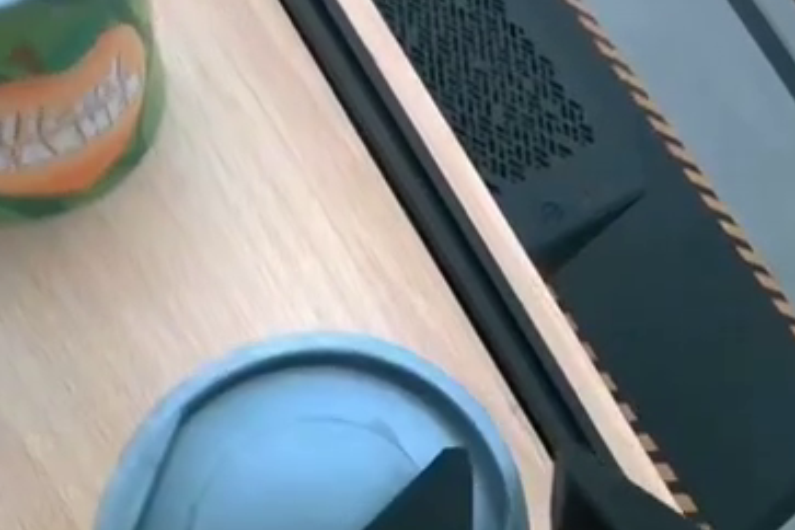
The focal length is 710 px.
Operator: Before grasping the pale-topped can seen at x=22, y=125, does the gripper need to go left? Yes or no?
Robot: yes
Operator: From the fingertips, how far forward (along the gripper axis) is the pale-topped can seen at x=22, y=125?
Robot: Around 23 mm forward.
